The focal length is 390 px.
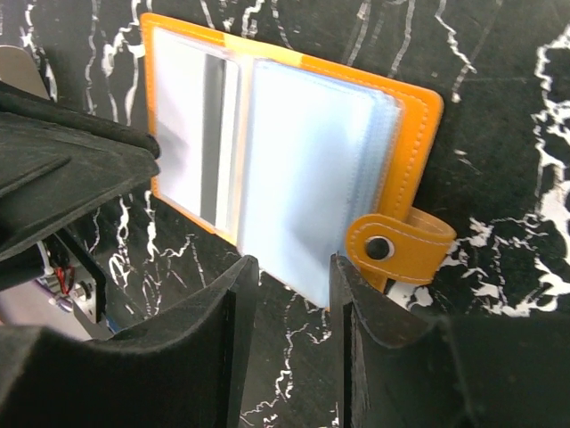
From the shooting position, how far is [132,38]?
22.1cm

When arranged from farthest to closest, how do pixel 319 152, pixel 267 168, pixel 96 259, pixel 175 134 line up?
pixel 96 259, pixel 175 134, pixel 267 168, pixel 319 152

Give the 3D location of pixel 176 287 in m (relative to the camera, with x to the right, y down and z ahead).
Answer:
(-0.075, 0.051, 0.275)

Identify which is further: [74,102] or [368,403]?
[74,102]

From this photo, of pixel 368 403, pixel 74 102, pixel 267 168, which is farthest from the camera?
pixel 74 102

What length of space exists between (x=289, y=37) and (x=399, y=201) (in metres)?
0.079

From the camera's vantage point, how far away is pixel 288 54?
0.504ft

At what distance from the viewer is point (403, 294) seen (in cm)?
15.6

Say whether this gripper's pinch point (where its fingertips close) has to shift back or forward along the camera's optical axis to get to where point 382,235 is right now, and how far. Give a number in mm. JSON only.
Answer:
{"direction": "back", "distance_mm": 21}

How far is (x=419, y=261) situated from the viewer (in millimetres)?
129

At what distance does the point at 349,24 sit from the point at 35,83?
0.891 feet

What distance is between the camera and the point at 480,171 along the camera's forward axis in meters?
0.123

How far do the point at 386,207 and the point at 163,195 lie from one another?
0.472ft

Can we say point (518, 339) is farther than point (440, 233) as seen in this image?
No

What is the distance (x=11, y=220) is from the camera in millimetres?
174

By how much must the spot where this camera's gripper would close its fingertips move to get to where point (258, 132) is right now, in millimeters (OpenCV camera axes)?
(-13, -54, 16)

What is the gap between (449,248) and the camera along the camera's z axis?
0.137 m

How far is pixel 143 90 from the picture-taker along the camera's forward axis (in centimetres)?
22.9

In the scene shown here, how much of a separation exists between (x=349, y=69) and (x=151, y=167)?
100 mm

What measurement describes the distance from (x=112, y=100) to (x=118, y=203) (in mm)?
76

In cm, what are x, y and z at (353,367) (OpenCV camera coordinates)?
(1.5, 3.3, 8.2)

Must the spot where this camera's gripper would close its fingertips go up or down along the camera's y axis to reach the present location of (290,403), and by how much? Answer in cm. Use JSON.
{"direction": "down", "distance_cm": 9.5}

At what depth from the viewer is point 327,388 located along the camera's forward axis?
20.6cm

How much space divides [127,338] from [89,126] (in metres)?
0.141

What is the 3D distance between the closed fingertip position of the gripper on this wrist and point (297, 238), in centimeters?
2.1

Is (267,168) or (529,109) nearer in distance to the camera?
(529,109)

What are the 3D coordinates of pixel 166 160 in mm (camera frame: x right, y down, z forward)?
(-66, -29, 219)
